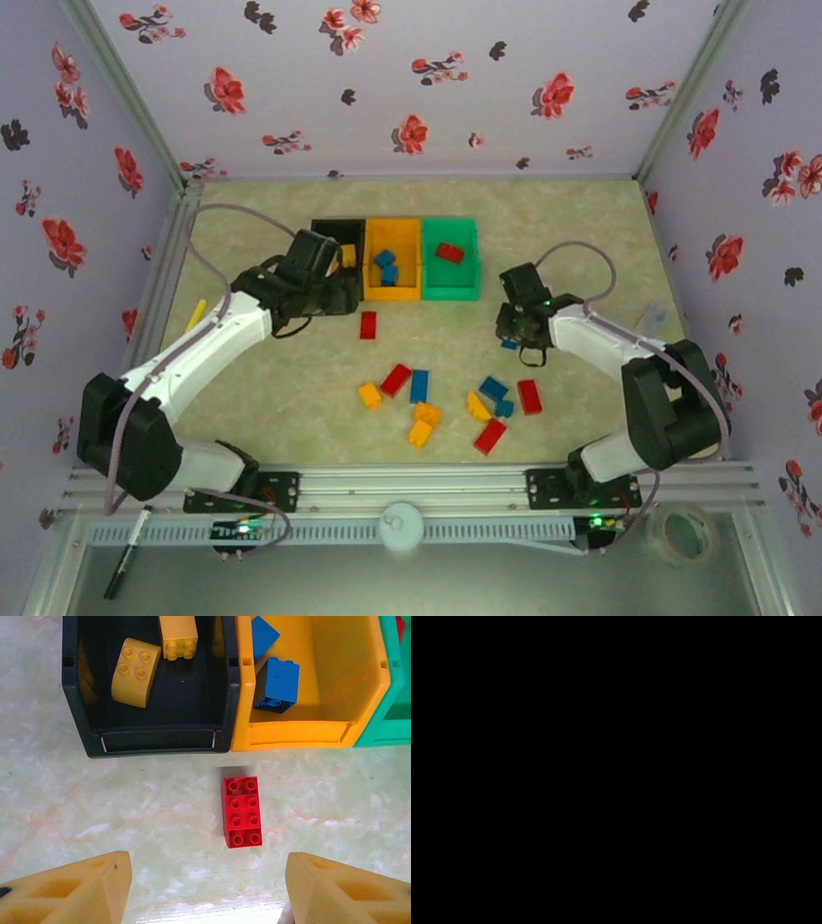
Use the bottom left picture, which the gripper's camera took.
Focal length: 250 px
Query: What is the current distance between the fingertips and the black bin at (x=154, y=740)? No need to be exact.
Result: ~132 mm
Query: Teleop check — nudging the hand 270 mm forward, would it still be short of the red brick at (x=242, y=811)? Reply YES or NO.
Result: NO
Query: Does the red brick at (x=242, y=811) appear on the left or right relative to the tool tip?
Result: Right
